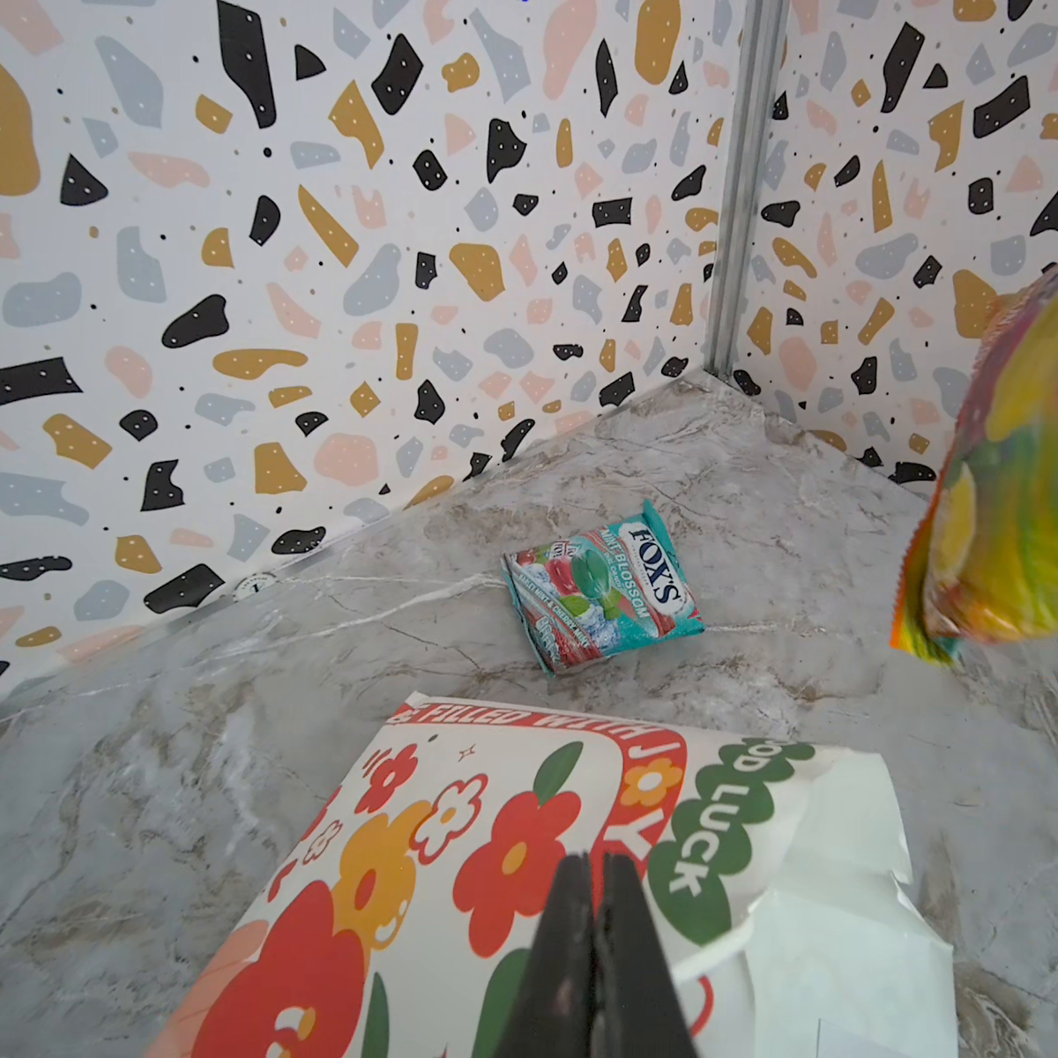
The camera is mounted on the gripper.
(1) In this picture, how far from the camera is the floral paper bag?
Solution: 174mm
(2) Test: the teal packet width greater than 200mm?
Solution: nope
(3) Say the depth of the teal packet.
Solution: 480mm
